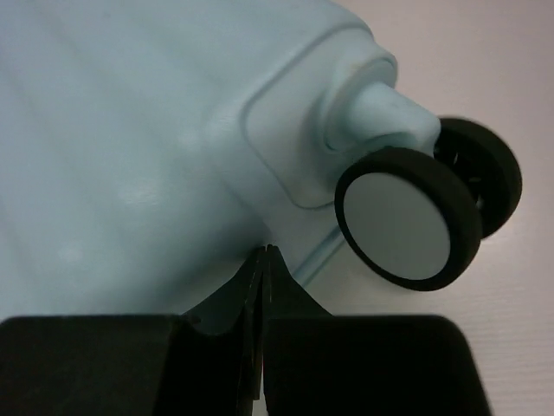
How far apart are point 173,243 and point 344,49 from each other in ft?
0.31

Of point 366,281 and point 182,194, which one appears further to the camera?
point 366,281

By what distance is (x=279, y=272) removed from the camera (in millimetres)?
111

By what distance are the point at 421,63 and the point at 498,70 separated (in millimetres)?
77

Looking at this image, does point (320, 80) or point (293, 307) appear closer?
point (293, 307)

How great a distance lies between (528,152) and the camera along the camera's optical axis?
0.31m

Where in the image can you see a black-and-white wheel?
[408,217]

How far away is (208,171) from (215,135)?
1.3 centimetres

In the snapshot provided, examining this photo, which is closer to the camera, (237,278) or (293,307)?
(293,307)

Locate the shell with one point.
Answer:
[131,130]

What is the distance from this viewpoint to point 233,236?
13.9 cm

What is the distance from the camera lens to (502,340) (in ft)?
0.85

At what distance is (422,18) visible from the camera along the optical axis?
40.4 centimetres

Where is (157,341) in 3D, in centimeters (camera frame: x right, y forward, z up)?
(-1.2, 3.2, -1.2)

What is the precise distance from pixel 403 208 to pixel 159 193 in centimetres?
8.9

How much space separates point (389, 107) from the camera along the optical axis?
0.13m

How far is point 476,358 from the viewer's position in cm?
25.7

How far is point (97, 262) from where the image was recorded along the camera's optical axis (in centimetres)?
12.3

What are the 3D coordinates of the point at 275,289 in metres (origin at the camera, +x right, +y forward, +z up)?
(-0.001, 0.095, -0.022)
